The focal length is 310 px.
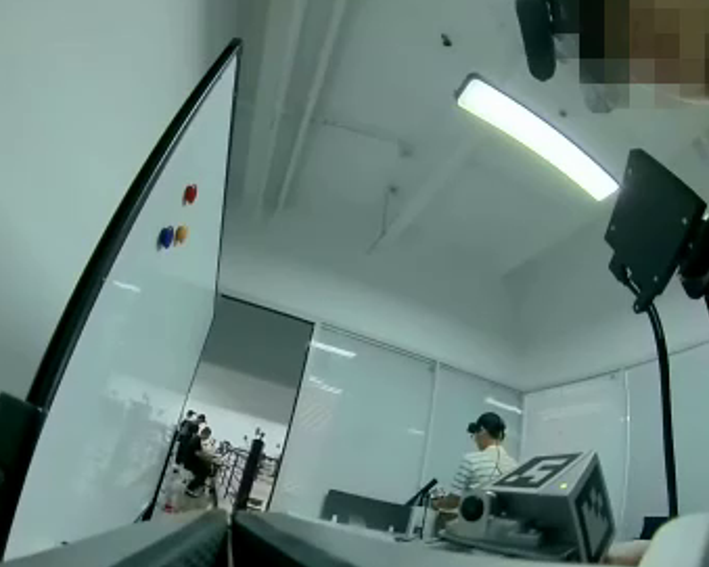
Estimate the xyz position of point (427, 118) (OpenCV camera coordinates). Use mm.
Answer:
(561, -1161, 2318)

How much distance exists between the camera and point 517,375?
10.945 feet

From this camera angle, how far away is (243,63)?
1934 millimetres

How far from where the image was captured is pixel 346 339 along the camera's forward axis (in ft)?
8.854

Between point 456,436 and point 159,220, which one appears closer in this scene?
point 159,220

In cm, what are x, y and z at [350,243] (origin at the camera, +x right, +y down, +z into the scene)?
(-3.4, -37.9, 315.6)

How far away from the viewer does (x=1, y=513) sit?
73 millimetres

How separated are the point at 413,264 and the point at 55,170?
3.082 m

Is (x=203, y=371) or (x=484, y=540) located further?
(x=203, y=371)

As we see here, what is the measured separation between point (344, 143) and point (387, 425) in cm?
226.8

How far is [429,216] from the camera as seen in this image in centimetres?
315.3

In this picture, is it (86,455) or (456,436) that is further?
(456,436)

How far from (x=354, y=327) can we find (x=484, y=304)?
62.39 inches

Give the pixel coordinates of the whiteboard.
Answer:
(157, 323)

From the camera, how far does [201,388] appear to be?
2605 millimetres

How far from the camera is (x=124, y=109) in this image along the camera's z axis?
0.809 m

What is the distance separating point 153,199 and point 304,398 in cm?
228.3

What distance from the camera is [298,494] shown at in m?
1.985
